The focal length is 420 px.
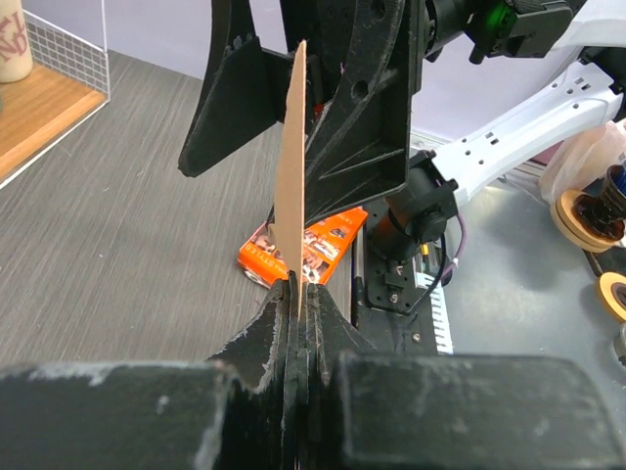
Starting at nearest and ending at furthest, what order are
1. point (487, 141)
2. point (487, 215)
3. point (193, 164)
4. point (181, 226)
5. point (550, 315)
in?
point (193, 164), point (487, 141), point (181, 226), point (550, 315), point (487, 215)

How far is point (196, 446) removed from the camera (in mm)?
30

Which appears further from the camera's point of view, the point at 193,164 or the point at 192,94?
the point at 192,94

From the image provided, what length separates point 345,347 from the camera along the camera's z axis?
0.277ft

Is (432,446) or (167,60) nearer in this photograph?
(432,446)

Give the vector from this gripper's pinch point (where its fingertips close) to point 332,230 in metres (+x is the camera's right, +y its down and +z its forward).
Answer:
(0.030, -0.024, 0.403)

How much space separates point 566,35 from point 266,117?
24.8cm

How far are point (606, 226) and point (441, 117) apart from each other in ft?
1.12

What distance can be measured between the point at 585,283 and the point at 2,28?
2.959 feet

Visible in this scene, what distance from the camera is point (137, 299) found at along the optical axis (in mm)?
437

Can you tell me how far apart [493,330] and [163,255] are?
43.7 cm

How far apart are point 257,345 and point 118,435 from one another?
2.23 inches

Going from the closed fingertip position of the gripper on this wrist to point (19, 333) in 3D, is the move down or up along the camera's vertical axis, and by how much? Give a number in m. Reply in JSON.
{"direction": "down", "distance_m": 0.072}

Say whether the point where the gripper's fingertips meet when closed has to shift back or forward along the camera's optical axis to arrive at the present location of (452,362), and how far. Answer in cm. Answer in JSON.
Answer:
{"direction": "back", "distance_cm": 11.5}

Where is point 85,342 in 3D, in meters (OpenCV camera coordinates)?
(-0.216, 0.102, 0.396)

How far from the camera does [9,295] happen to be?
0.40m

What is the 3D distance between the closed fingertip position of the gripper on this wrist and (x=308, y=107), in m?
0.14

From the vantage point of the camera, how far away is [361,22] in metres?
0.18

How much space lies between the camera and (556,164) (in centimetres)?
78.7

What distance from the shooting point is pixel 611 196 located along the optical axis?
684 mm

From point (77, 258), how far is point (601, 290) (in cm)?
74.9

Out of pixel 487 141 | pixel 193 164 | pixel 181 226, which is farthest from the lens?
pixel 181 226

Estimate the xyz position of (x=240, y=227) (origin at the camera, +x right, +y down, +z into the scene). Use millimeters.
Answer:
(-93, -9, 538)

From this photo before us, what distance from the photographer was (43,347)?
38.1 cm

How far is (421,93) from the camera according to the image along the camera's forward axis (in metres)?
0.74

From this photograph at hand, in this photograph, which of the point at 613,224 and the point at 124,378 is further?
the point at 613,224

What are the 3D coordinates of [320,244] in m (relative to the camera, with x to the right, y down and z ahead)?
(0.009, 0.012, 0.533)
